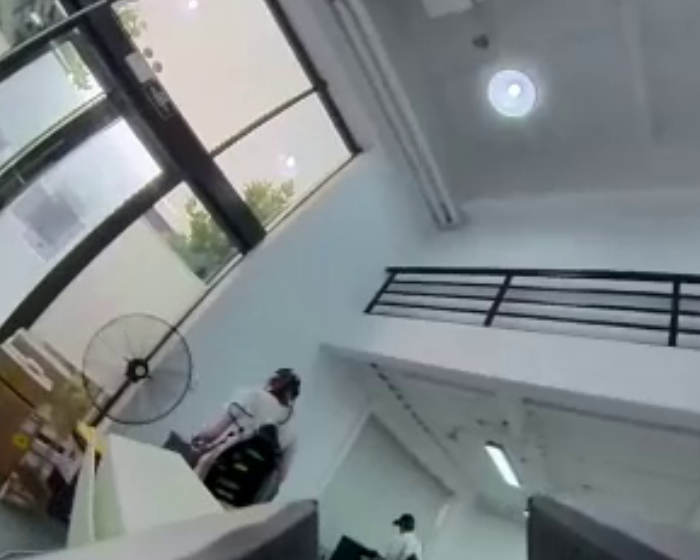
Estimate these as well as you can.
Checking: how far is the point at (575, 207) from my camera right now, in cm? 371.3 centimeters
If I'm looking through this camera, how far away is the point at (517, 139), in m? 4.336 meters
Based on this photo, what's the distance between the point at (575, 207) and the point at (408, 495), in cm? 471.1 centimeters
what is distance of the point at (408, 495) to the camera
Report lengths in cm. 490.6 centimeters
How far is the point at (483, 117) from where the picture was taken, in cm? 442.8 centimeters
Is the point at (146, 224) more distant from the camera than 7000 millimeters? no
